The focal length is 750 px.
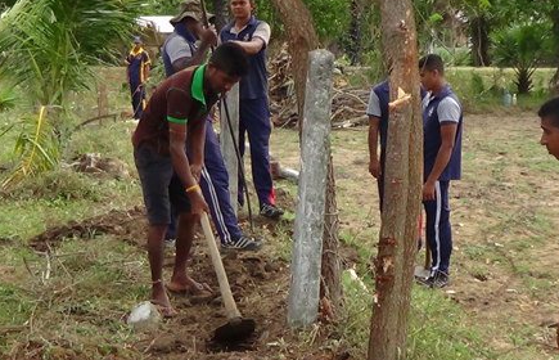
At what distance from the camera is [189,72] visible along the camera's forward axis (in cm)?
479

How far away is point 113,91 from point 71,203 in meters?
13.9

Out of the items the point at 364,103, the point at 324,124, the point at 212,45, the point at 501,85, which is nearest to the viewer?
the point at 324,124

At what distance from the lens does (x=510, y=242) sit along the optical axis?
26.0ft

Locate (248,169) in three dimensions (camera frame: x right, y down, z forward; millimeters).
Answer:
(-424, -150, 10257)

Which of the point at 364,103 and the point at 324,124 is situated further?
the point at 364,103

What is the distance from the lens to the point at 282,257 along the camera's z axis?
20.2ft

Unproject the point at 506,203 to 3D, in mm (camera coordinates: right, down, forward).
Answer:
(2843, 297, 9449)

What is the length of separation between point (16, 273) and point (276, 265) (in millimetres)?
2023

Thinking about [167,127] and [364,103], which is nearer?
[167,127]

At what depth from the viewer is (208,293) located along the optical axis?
538 centimetres

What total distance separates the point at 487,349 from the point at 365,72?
14465 millimetres

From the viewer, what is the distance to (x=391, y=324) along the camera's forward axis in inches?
140

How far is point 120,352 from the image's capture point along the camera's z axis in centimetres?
429

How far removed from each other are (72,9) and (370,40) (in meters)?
10.4

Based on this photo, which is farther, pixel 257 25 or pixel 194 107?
pixel 257 25

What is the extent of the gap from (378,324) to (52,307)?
7.57ft

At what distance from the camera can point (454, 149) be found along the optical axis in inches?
250

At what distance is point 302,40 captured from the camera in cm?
432

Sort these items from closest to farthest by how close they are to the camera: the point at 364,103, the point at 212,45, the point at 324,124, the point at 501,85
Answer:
the point at 324,124 < the point at 212,45 < the point at 364,103 < the point at 501,85

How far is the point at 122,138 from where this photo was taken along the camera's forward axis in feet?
40.7

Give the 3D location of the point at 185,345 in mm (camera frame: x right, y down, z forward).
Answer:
(-563, 990, 4486)

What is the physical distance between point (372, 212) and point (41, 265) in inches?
165
